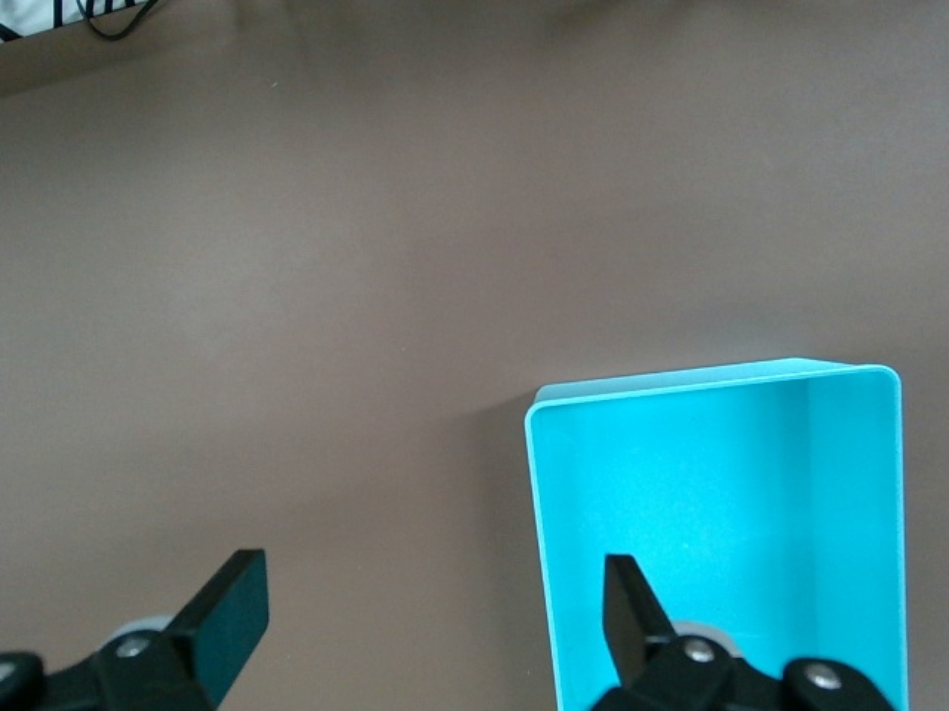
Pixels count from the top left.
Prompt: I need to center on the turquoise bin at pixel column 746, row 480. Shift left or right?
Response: right

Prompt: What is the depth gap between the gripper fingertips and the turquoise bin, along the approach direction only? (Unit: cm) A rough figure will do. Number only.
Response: 29

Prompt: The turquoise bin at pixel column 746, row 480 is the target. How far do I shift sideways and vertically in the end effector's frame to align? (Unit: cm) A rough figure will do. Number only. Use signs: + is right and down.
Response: (23, 8)

